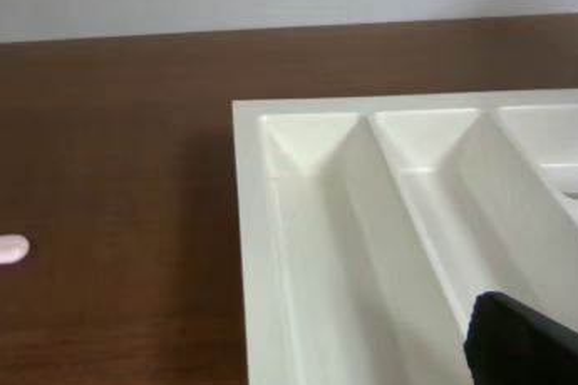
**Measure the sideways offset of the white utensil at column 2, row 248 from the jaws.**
Left 133 mm

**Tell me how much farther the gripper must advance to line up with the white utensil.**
202 mm

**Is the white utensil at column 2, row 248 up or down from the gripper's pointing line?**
Down

